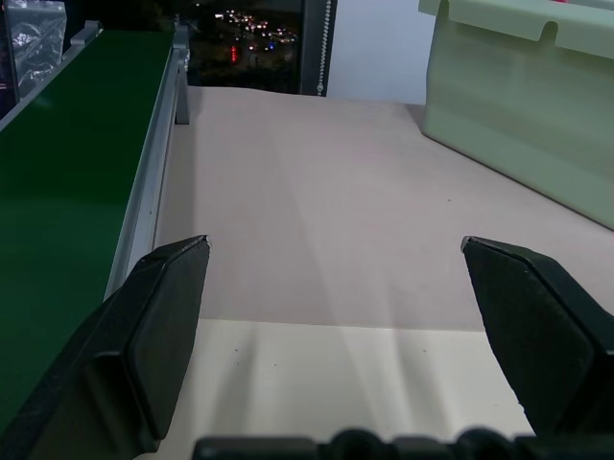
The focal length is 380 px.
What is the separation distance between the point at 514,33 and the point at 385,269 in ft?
0.723

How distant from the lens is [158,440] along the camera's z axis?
69 millimetres

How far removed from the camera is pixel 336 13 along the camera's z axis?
0.685 m

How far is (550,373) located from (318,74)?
0.750m

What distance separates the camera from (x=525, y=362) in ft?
0.249

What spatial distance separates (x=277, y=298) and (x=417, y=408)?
9.2cm

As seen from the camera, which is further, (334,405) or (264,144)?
(264,144)

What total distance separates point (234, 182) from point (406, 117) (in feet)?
0.919

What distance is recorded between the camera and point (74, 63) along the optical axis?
0.315m

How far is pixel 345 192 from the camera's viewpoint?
0.322 m

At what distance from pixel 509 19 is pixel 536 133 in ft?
0.316

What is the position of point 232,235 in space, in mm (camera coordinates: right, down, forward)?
(-50, 3, 259)

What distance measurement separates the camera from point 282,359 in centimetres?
18.2

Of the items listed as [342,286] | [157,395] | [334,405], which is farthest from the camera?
[342,286]

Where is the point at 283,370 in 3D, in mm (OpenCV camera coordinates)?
(-11, 66, 178)

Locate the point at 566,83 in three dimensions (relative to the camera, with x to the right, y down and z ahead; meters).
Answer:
(0.201, -0.114, 0.291)

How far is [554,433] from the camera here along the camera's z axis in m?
0.067

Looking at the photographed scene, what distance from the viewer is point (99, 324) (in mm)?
63

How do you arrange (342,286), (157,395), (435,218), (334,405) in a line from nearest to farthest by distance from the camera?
(157,395), (334,405), (342,286), (435,218)

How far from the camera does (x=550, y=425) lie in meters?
0.068

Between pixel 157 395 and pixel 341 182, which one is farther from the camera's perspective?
pixel 341 182

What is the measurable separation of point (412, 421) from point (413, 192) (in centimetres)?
21.2

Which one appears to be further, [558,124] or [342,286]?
[558,124]
